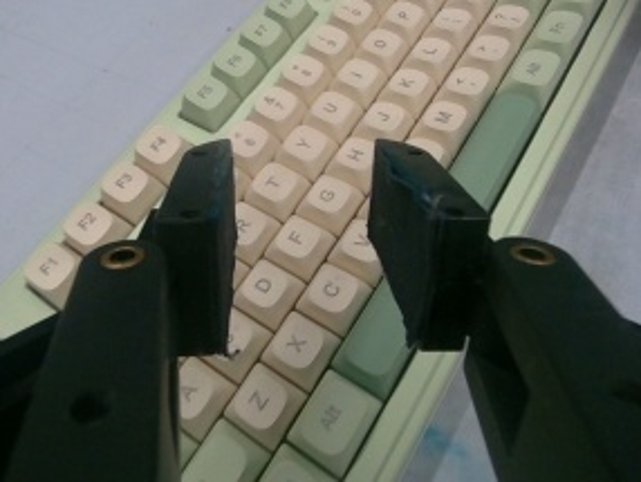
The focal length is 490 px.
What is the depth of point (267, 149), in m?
0.177
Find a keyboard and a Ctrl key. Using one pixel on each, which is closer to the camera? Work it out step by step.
Keyboard: pixel (426, 45), depth ≈ 19.1 cm
Ctrl key: pixel (339, 413), depth ≈ 12.9 cm
Comparison: 12.9 < 19.1
Answer: Ctrl key
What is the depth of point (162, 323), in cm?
6.4
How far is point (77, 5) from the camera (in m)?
0.311
